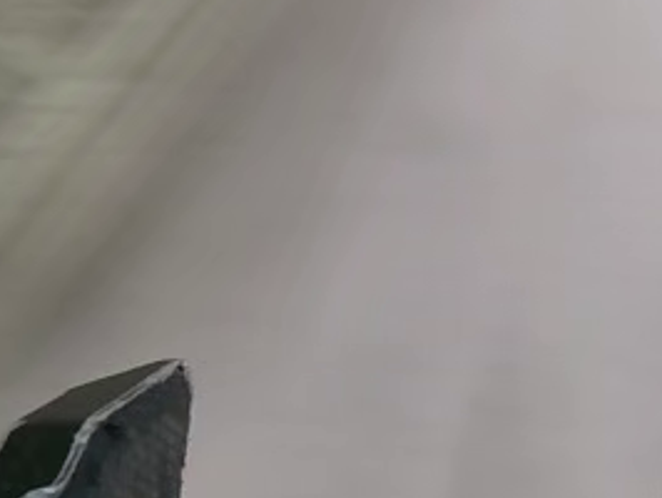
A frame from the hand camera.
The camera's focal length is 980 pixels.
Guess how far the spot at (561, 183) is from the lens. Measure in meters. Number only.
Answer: 0.22
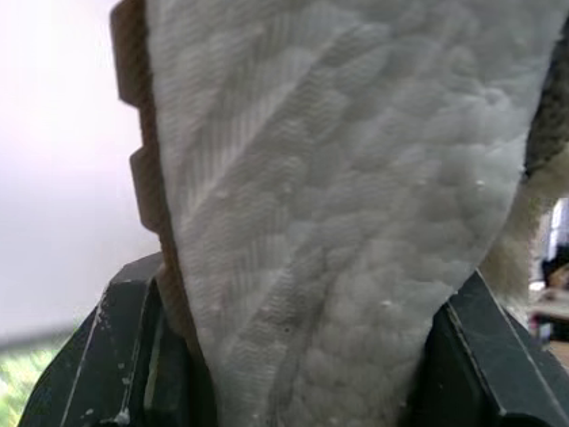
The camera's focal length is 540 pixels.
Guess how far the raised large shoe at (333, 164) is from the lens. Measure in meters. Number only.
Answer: 0.06
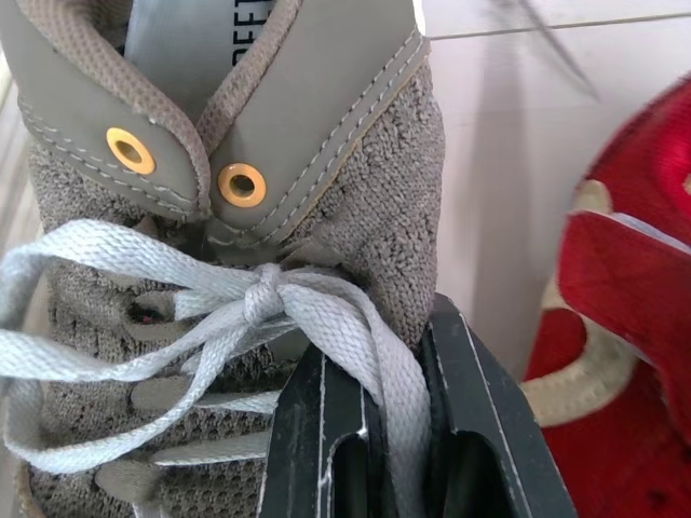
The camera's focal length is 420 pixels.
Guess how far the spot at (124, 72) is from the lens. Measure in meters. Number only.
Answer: 0.06
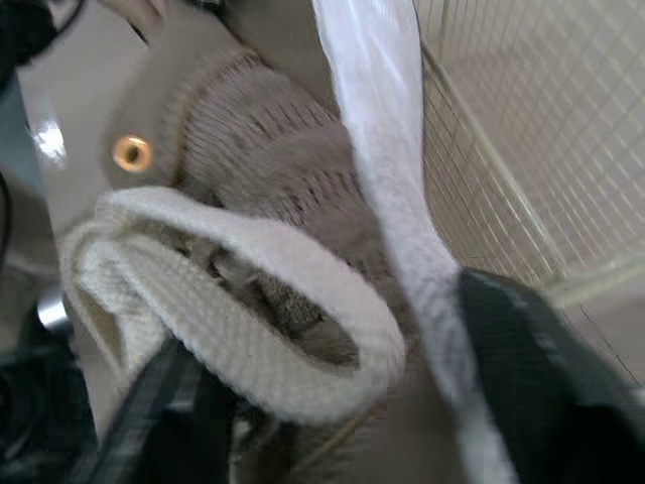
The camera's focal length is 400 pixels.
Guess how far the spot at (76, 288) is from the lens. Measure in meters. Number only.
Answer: 0.10
